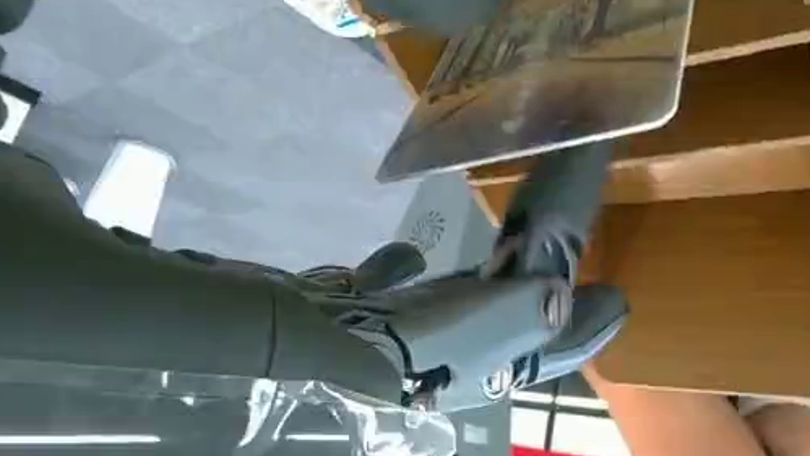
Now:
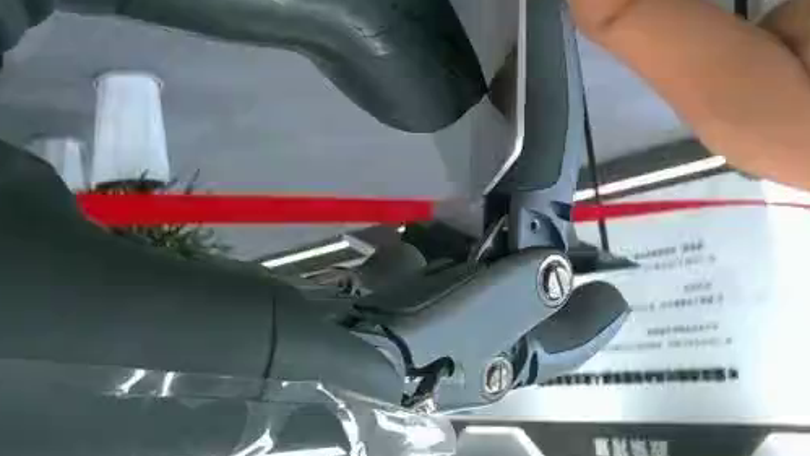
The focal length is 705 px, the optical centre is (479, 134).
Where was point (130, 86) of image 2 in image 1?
[144, 159]
